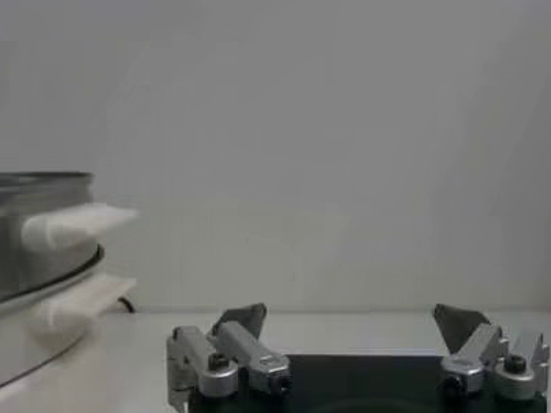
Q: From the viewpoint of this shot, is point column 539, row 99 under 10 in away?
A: no
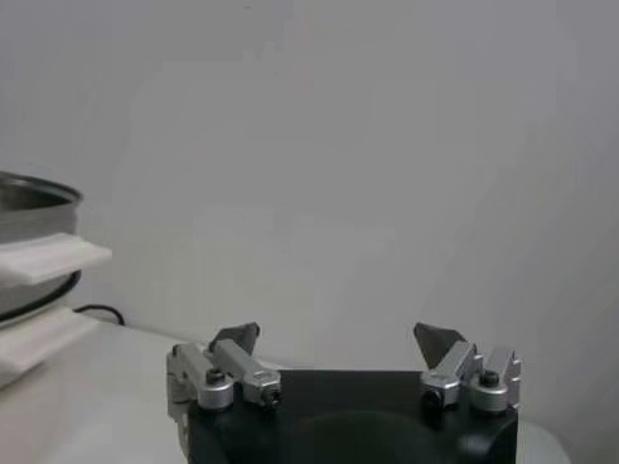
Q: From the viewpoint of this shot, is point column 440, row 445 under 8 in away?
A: yes
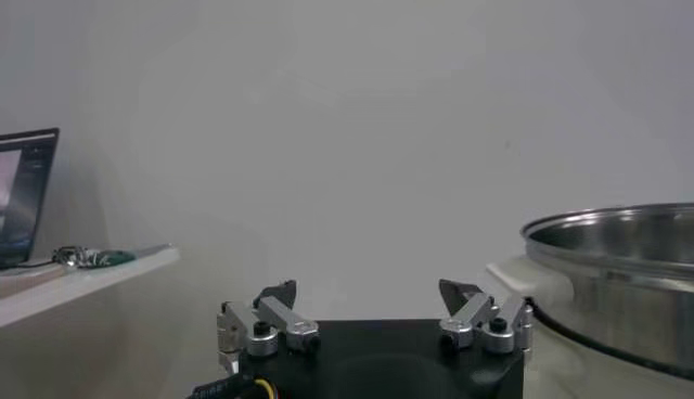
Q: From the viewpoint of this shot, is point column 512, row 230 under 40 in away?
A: yes
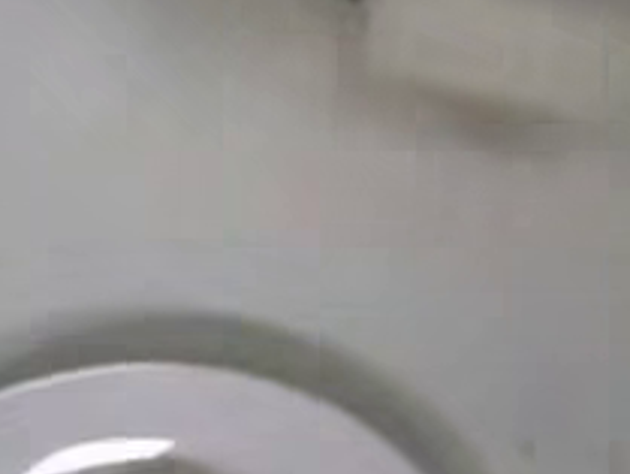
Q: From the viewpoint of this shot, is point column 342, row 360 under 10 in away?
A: no
